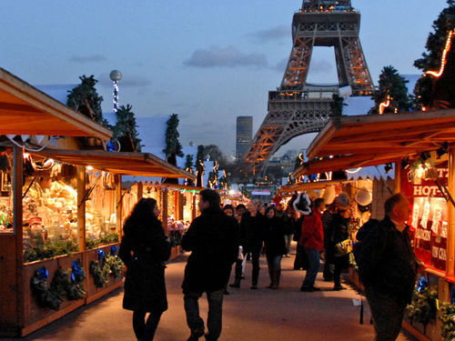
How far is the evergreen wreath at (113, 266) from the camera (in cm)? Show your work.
Endpoints: (115, 254), (115, 278)
Real size: about 36.5 cm
Size in the image = 278 - 254 = 24 px
Focal length: about 780 px
Depth = focal length * real size / size in the image = 780 * 36.5 / 24 = 1186.2 cm
